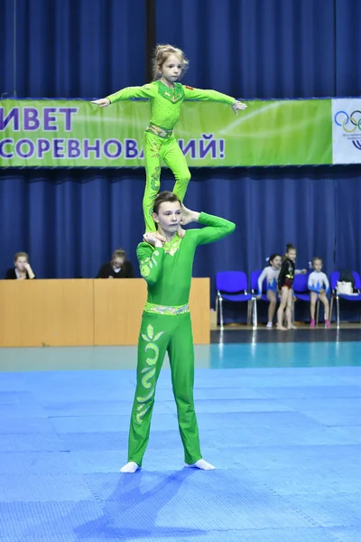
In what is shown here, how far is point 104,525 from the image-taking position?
174 inches

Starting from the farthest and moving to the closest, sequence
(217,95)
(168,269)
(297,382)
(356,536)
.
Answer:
1. (297,382)
2. (217,95)
3. (168,269)
4. (356,536)

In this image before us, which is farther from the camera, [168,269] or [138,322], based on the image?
[138,322]

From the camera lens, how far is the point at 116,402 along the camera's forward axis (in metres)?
8.30

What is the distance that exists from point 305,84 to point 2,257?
22.4 ft

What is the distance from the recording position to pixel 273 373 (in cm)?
1016

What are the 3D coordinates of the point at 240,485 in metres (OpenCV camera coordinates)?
(0.36, 1.27, 5.21)

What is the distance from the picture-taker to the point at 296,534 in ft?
14.0

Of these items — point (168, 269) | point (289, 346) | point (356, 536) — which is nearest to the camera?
point (356, 536)

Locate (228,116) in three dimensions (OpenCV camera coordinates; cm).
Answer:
(88, -282, 1602)

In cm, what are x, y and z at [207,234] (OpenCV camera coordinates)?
(17, -24, 566)

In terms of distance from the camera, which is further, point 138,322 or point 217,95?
point 138,322

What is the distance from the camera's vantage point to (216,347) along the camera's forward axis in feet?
42.2

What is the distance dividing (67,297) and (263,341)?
3.15m

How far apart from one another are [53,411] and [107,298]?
17.3 feet

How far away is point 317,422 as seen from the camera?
283 inches

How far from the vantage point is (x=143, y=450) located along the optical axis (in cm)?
555

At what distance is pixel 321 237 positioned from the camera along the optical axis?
17438mm

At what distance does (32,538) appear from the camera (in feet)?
13.8

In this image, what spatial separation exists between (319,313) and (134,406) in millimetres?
11988

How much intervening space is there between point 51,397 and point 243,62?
10474mm

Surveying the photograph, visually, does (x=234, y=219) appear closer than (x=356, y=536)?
No

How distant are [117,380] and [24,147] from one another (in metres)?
7.23
